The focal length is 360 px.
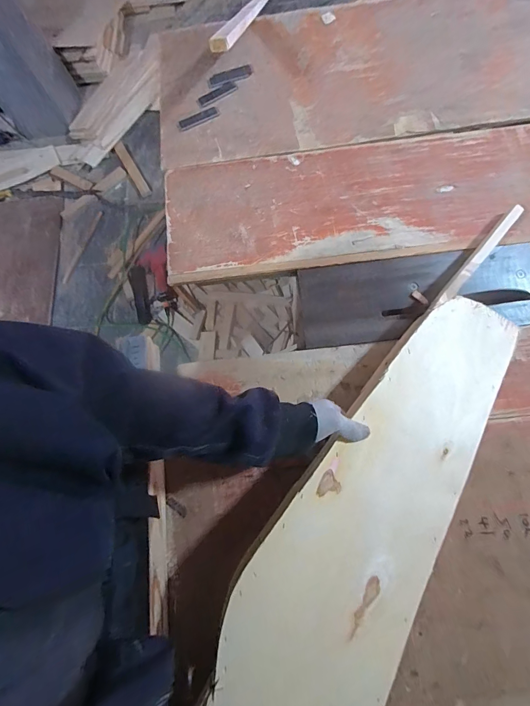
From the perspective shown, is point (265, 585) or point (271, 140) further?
point (271, 140)

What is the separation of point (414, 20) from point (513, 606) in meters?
1.15

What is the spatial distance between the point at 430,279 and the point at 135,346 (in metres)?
0.53

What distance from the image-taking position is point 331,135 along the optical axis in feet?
2.36

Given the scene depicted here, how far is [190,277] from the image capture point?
2.211 ft

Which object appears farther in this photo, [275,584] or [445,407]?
[445,407]

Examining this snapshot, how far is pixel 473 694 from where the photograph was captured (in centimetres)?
49.9

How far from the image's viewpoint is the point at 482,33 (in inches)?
29.57

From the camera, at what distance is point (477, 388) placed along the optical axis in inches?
21.19

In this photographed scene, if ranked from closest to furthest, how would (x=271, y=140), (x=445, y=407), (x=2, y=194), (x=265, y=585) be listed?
1. (x=265, y=585)
2. (x=445, y=407)
3. (x=271, y=140)
4. (x=2, y=194)

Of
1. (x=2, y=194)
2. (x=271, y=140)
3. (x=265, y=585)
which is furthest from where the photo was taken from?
(x=2, y=194)

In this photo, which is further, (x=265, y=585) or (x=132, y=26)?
(x=132, y=26)

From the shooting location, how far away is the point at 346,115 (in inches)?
28.58

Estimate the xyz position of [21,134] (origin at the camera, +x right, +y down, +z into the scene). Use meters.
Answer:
(-1.287, -1.165, 1.898)

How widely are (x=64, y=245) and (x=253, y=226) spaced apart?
1469mm

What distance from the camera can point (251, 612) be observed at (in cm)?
44.5

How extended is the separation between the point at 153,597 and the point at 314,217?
68.0 centimetres

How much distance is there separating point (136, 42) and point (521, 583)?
2.77m

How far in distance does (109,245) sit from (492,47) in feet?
5.22

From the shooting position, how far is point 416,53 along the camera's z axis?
744mm

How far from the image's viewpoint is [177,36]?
34.39 inches

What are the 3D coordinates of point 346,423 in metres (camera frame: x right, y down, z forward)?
(0.110, 0.094, 0.481)

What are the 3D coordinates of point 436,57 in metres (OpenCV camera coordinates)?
(0.372, -0.642, 0.736)
